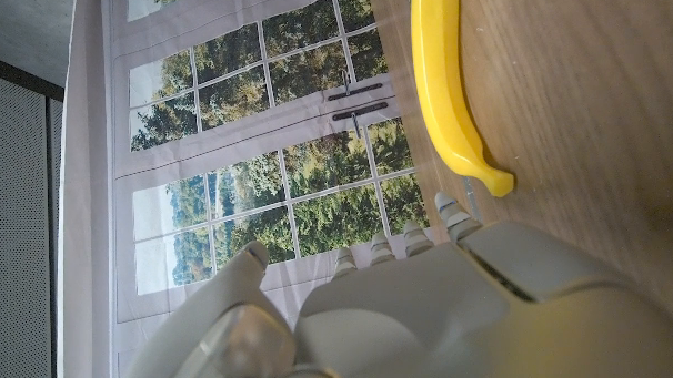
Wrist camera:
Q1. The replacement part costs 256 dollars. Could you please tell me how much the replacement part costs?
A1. 256 dollars

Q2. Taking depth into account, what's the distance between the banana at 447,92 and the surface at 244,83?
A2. ~55 centimetres

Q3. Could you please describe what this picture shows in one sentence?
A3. A grey robotic hand reaches over a wood-grain surface with a yellow banana-shaped object on it, next to a printed sheet showing paned windows or doors with trees behind them.

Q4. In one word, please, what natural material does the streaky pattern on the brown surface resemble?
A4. Wood

